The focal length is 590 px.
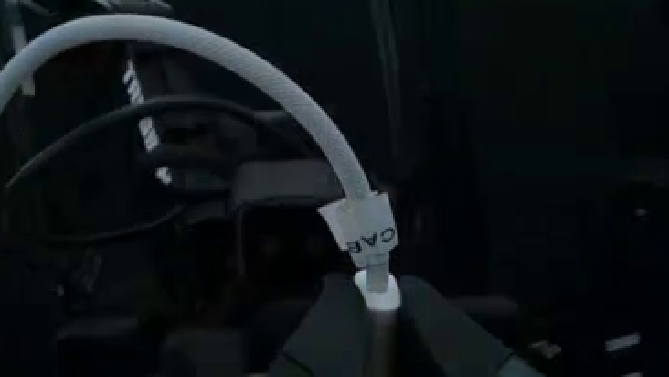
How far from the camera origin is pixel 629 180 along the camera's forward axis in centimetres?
72.9

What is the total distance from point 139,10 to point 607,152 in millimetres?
555

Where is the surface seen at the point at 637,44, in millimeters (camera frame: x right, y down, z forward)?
(370, -175, 735)

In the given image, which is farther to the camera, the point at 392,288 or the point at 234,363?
the point at 234,363

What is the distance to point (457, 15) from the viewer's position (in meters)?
0.64

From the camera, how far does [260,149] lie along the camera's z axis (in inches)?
11.73

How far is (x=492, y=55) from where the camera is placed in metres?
0.66

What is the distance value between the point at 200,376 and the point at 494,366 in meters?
0.16

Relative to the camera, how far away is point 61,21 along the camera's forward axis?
45.8cm

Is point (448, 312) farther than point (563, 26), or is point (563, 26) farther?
point (563, 26)

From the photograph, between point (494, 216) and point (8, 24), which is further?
point (8, 24)

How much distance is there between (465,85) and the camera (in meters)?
0.65

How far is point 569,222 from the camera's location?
700 mm

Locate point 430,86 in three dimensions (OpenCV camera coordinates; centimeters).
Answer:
(10.1, -10.7, 63.1)

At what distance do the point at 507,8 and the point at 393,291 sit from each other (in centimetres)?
63.6

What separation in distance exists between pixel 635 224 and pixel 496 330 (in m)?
0.57

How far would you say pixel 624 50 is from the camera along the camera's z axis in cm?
72.8
